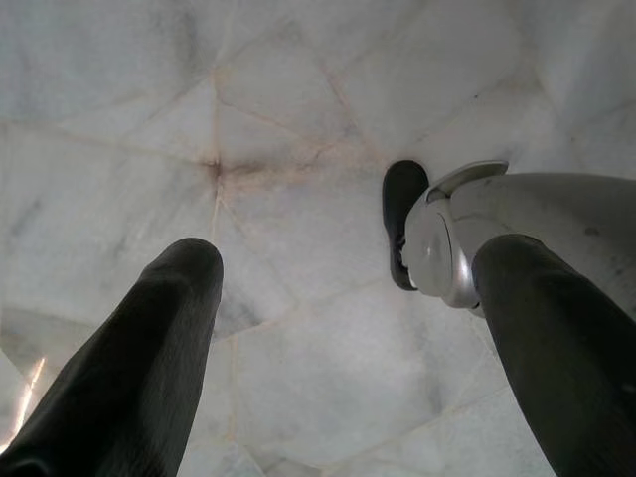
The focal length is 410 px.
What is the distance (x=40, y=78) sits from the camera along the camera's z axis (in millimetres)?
598

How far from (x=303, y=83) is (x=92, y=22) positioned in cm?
31.8

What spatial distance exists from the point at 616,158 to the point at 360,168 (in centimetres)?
35.0

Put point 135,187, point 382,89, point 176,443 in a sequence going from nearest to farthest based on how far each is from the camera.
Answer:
1. point 176,443
2. point 382,89
3. point 135,187

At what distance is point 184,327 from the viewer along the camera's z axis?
0.072m

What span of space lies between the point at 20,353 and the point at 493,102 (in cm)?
83.4

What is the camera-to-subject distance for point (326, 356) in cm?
63.1

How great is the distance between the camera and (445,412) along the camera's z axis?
63.5 centimetres

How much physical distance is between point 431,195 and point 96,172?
0.531 m

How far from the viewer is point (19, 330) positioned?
66.9 cm

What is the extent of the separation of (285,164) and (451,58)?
0.269m

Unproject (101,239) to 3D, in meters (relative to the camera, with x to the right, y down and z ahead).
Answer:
(-0.337, 0.000, 0.630)

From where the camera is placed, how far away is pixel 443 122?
558 mm

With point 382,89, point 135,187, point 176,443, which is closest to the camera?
point 176,443

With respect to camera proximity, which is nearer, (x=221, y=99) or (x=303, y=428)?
(x=221, y=99)

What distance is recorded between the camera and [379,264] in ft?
1.969

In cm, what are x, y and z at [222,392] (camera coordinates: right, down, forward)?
(-15.6, 24.6, 65.6)

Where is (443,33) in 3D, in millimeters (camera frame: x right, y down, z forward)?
(168, -278, 540)

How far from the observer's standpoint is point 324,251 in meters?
0.603

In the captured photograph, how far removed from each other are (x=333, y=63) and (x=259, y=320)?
392 millimetres

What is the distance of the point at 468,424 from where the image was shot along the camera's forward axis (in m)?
0.636

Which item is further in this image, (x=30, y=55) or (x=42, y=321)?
(x=42, y=321)
